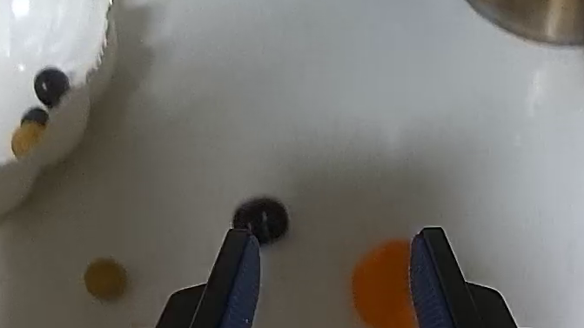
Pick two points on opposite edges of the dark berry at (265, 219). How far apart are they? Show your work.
True size ≈ 2.9 cm
Endpoints: (239, 204), (287, 232)
Size in the image = sqrt((287 - 239)^2 + (232 - 204)^2) = 56 px
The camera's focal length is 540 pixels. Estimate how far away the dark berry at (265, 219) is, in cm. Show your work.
Distance from the camera = focal length * true size / size in the image = 540 * 2.9 / 56 = 28.0 cm
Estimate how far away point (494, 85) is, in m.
0.35
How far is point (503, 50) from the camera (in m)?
0.37
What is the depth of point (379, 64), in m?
0.37
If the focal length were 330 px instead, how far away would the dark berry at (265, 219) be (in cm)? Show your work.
Distance from the camera = focal length * true size / size in the image = 330 * 2.9 / 56 = 17.1 cm
